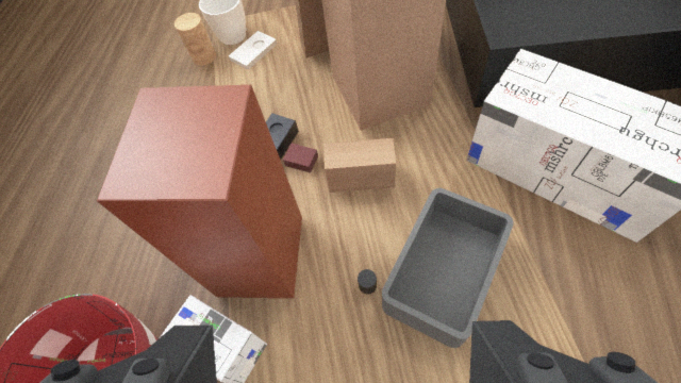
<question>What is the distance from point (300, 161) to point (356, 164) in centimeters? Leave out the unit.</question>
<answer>8</answer>
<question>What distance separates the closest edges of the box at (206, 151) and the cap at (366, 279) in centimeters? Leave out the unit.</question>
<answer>6</answer>
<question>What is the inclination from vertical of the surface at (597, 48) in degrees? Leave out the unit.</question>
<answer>0</answer>
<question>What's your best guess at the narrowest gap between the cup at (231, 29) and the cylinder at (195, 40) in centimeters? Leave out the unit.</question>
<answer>1</answer>
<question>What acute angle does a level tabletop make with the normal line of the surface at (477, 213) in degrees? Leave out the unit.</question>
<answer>1</answer>
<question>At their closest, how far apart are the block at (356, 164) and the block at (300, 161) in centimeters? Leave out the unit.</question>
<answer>2</answer>
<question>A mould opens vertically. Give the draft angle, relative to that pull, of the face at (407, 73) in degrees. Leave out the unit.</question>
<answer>0</answer>
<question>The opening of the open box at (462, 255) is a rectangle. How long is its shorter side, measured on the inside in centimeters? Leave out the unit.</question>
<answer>7</answer>
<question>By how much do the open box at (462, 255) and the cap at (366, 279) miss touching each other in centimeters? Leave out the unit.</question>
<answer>1</answer>
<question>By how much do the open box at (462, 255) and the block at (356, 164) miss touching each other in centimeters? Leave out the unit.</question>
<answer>4</answer>
